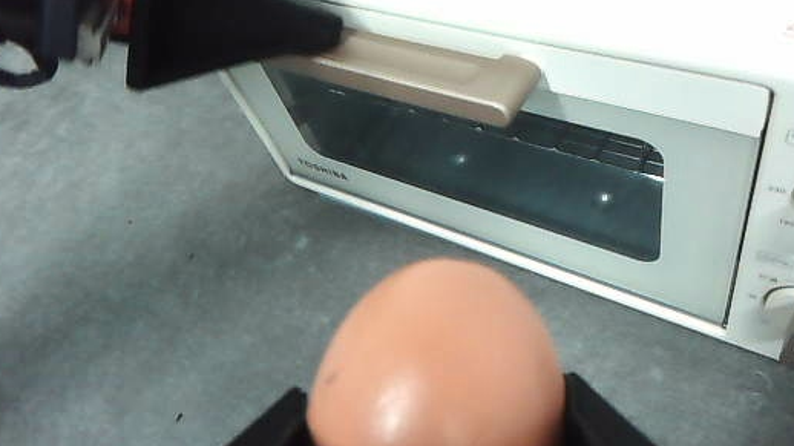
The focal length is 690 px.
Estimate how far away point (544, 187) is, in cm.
43.5
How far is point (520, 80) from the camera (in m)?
0.252
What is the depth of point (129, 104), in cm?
61.9
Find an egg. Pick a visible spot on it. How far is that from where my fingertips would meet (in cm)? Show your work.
Where the fingertips would meet: at (436, 404), depth ~ 12.3 cm
Egg: at (437, 397), depth ~ 9.5 cm
Ahead = object depth - fingertip depth = 9.5 - 12.3 = -2.8 cm
Right of the fingertips ~ 0.0 cm
Down from the fingertips ~ -0.8 cm
Total distance = sqrt(ahead**2 + right**2 + down**2) = sqrt((-2.8)**2 + 0.0**2 + (-0.8)**2) = 2.9 cm
